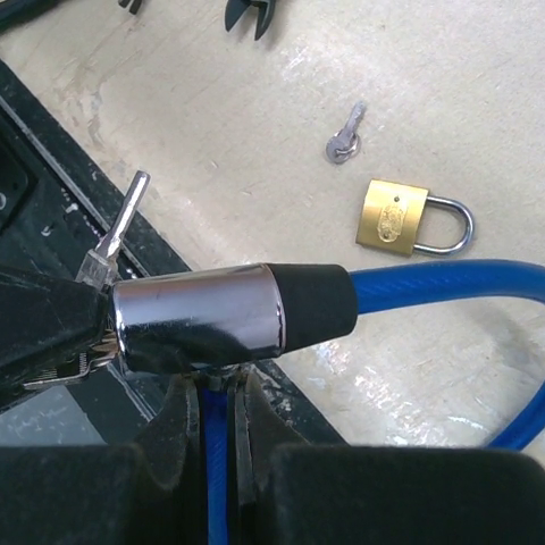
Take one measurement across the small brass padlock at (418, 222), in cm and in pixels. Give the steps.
Real size: about 5.7 cm
Edges: (362, 209), (471, 235)
Size in the image = sqrt((471 - 362)^2 + (235 - 209)^2) = 112 px
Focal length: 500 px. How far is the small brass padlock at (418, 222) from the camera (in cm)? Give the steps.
Depth = focal length * real size / size in the image = 500 * 5.7 / 112 = 25.4 cm
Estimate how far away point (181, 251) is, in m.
0.340
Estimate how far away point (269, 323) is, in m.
0.114
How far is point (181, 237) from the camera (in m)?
0.338
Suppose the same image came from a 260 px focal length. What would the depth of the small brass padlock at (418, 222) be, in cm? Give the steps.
Depth = focal length * real size / size in the image = 260 * 5.7 / 112 = 13.2 cm
